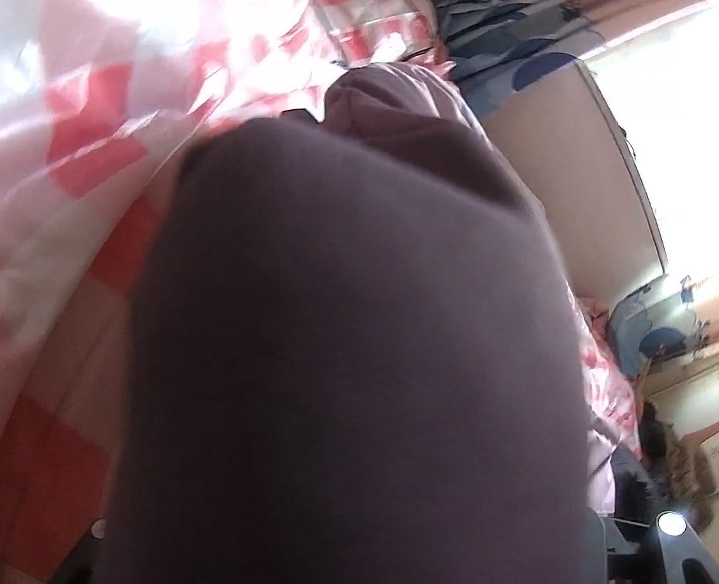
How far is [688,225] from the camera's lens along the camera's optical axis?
116.8 cm

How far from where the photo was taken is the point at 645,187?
3.407ft

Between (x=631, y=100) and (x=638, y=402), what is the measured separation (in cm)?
116.0

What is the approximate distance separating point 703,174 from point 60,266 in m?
1.772

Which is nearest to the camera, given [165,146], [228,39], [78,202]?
[78,202]

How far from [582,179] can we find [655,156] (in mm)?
412

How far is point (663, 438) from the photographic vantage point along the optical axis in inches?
44.28

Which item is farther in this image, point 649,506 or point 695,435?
point 695,435

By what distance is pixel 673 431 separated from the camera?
1.209 m

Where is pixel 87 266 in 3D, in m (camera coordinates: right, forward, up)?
(-0.107, 0.128, 0.013)

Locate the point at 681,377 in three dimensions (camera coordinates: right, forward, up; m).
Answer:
(1.581, 1.428, -0.382)

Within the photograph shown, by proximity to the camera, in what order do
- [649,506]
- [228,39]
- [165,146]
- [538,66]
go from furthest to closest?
[538,66] > [649,506] > [228,39] > [165,146]

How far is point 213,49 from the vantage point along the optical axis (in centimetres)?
20.6

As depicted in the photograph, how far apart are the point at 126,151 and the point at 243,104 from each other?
5.92 inches

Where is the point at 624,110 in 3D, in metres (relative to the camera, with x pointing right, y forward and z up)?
(0.911, 1.055, 0.675)

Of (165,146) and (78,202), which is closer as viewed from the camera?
(78,202)

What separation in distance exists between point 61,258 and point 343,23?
0.596 meters

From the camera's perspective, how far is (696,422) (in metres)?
1.282

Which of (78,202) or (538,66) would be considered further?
(538,66)

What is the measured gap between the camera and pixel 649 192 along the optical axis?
110.9 centimetres

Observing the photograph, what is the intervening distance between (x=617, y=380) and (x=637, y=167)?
0.710 m

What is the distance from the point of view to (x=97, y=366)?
0.417ft

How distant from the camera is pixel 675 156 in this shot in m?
1.066
